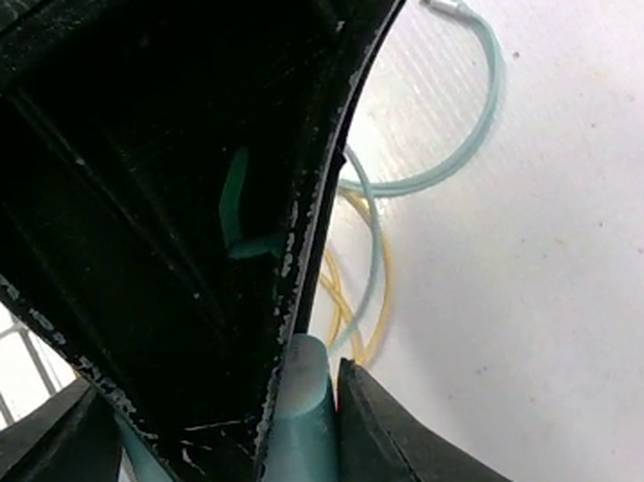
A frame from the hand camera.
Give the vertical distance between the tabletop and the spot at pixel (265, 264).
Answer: Around 27.5 centimetres
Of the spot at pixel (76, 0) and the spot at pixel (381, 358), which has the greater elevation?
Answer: The spot at pixel (76, 0)
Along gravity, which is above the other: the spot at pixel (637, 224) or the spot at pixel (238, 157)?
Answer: The spot at pixel (238, 157)
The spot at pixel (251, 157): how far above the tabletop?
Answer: Around 28.3 centimetres
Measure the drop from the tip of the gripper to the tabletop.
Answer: Around 23.0 centimetres
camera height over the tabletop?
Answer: Around 38.0 centimetres
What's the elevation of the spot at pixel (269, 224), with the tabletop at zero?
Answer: Around 27.8 centimetres
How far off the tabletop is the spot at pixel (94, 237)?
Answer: Around 27.8 centimetres
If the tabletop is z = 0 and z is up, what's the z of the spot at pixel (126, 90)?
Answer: Around 28.8 centimetres
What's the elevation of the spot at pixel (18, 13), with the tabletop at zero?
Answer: Around 30.2 centimetres
